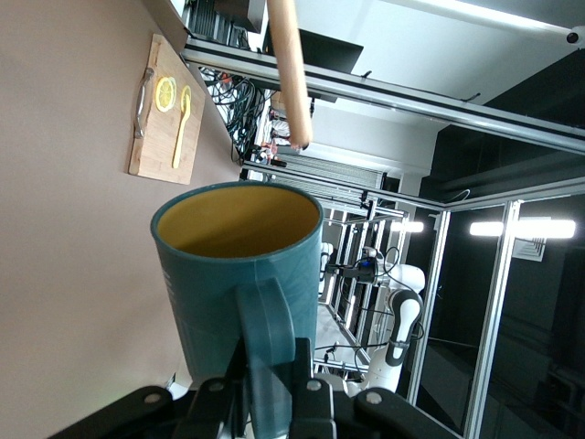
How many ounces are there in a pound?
16 ounces
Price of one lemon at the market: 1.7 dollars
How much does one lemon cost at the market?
One lemon costs 1.7 dollars.
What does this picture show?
It shows a black gripper holding a teal mug in a robotics workspace, with a wooden board nearby and a white robot arm in the background.
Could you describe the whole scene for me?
A teal mug with a yellow inside is held by a black gripper in what looks like a robotics workspace. A wooden board with a yellow slice and a yellow utensil on it rests on a plain beige surface. Behind them are metal framing, tangled cables, a white robot arm and bright lights reflected in dark panels.
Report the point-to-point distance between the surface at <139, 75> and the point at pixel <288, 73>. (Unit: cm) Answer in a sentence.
Between the surface at <139, 75> and the point at pixel <288, 73>, the distance is 53.4 cm.
